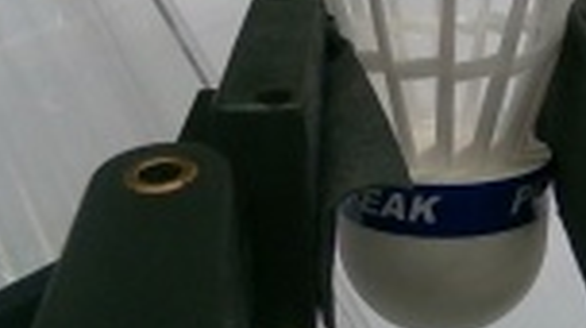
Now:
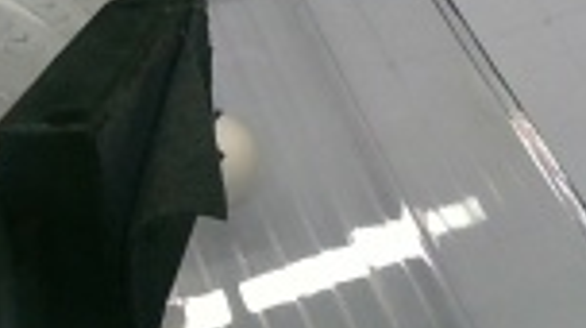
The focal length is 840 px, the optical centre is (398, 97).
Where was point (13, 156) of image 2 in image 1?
on the gripper
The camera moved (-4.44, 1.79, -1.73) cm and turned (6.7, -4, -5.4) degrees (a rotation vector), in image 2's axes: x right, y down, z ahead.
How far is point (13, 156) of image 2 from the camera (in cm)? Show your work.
Same point in image 1: it moves with the camera, so can't triangulate
Depth by eye ≈ 7.4 cm
